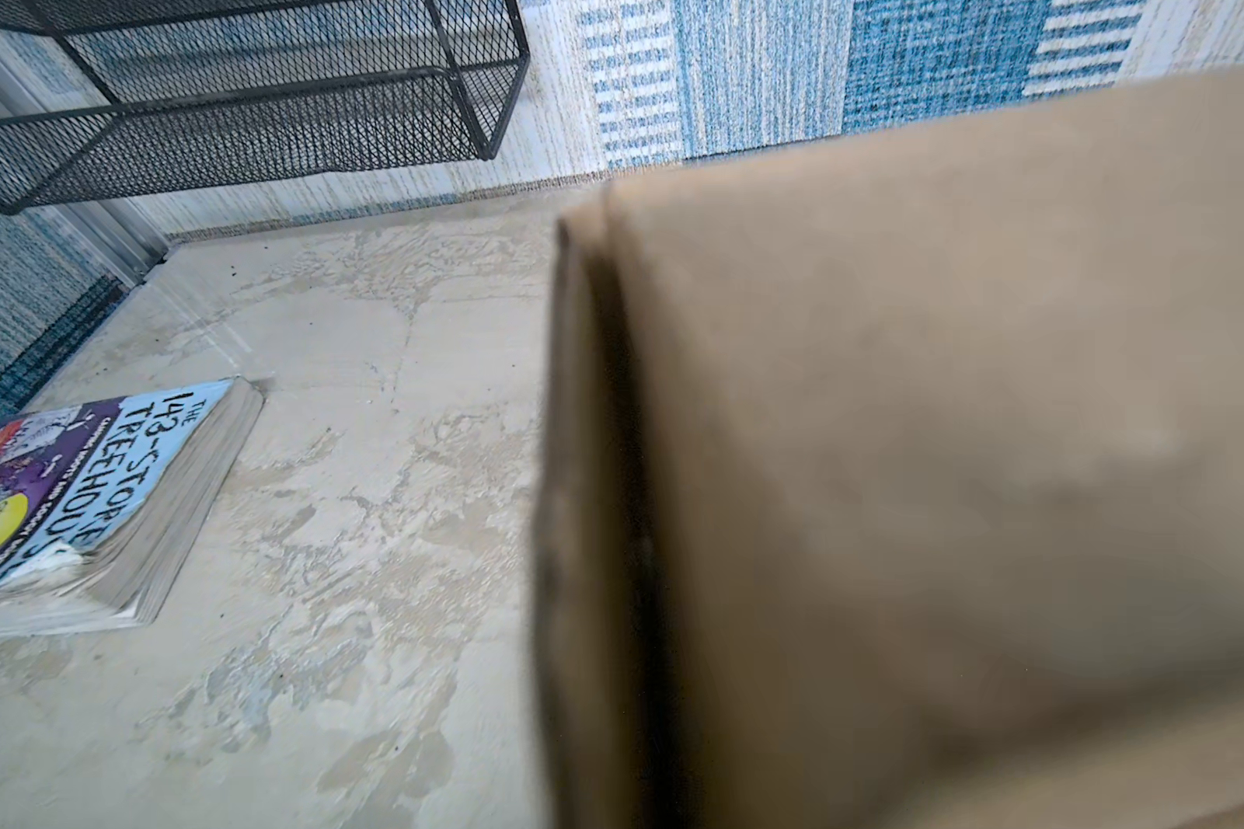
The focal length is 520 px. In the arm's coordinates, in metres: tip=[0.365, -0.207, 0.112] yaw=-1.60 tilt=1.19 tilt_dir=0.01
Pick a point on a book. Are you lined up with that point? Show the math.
Book: at (90, 485)
Where the gripper would land if lowered straight down: (702, 814)
Gap right in the image ~ -0.292 m
Gap up in the image ~ 0.130 m
Image right, in the arm's axes = (cos(yaw), sin(yaw)) = (cos(-1.60), sin(-1.60)) = (-0.029, -1.000)
Image up, in the arm's axes = (-sin(yaw), cos(yaw)) = (1.000, -0.029)
Move = gap right * image right + gap up * image up = -0.292 * (-0.029, -1.000) + 0.130 * (1.000, -0.029) = (0.138, 0.288) m
Target = tip + move = (0.365, -0.207) + (0.138, 0.288) = (0.503, 0.081) m
Distance to move = sqrt(0.138**2 + 0.288**2) = 0.319 m
Lined up (within 0.02 m)? 0.319 >= 0.02, so no
